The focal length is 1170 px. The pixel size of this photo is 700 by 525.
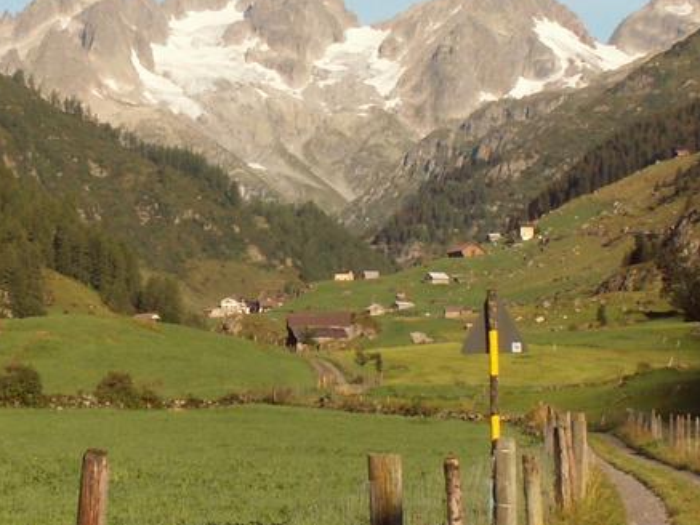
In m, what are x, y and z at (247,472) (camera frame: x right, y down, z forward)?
(-4.33, 8.82, 48.95)

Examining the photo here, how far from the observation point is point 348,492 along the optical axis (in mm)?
39201

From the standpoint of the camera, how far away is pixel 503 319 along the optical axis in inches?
1097

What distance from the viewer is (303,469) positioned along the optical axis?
170 feet

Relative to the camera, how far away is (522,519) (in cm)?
2527

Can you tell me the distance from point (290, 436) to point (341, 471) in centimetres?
2573

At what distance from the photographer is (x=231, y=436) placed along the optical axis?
75.3m

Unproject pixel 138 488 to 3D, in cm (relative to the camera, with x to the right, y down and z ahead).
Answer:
(-734, 785, 4022)

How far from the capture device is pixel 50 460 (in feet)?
168

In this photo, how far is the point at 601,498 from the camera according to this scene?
37410mm

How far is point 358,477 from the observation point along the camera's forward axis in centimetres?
4745

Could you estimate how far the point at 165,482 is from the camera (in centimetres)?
4330

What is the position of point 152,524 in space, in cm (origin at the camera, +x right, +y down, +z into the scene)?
(-495, 656, 2915)

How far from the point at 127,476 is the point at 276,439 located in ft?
92.4

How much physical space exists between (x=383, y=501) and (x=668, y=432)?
67.0 meters
